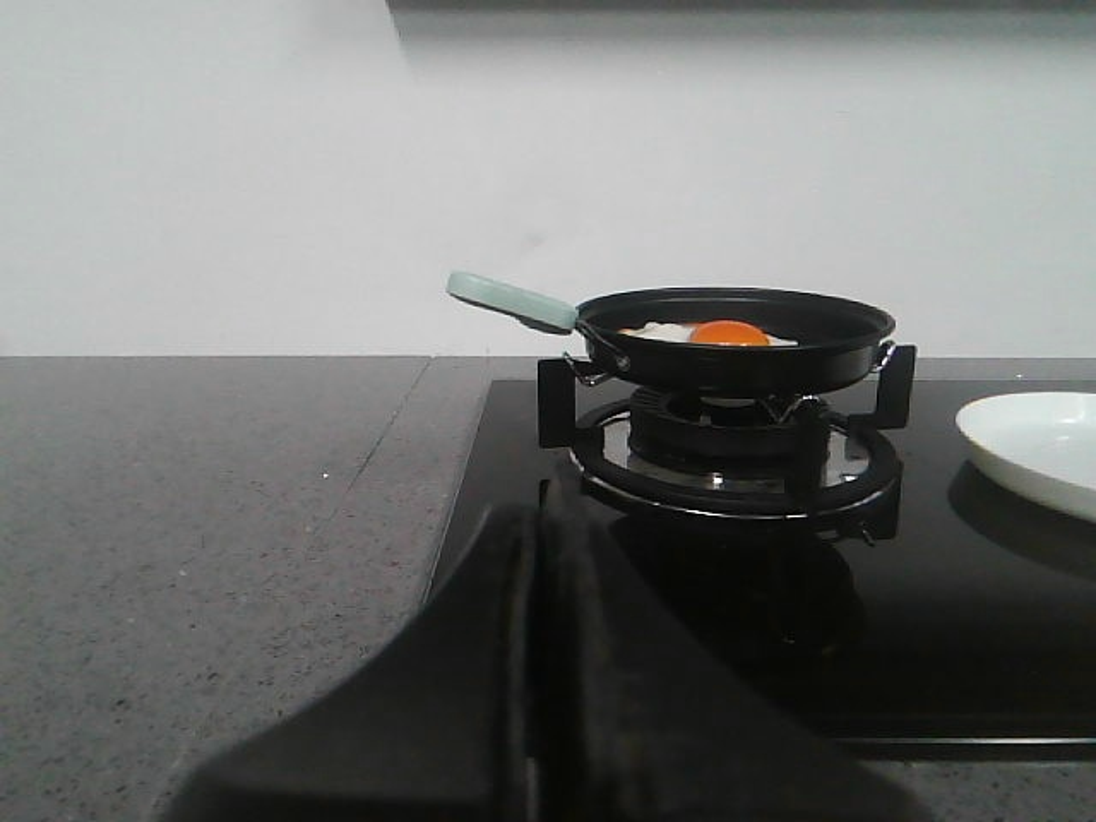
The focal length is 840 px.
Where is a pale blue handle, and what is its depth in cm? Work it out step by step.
Location: (542, 312)
Edges: (450, 281), (575, 323)
Span in pixels = sqrt((575 - 450)**2 + (323 - 281)**2) = 132 px
Real span ~ 6.1 cm
Depth = focal length * real span / span in pixels = 840 * 6.1 / 132 = 38.8 cm
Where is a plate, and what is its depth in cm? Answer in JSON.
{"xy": [1033, 440], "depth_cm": 49.5}
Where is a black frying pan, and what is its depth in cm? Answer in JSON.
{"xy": [634, 360], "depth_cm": 39.7}
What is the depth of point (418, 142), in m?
0.700
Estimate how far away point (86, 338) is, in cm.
75.2
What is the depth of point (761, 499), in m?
0.400
